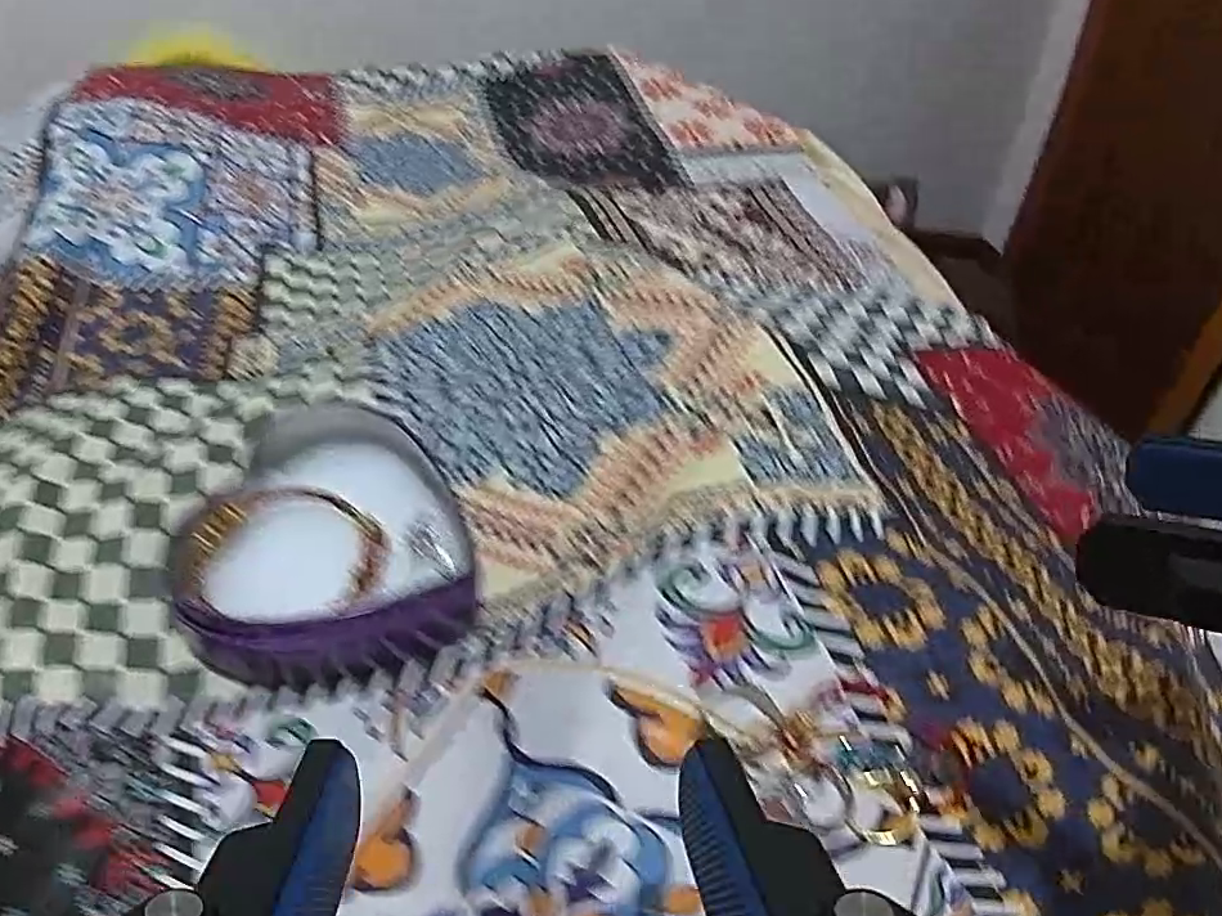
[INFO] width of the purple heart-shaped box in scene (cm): 10
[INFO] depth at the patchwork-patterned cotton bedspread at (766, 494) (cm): 26
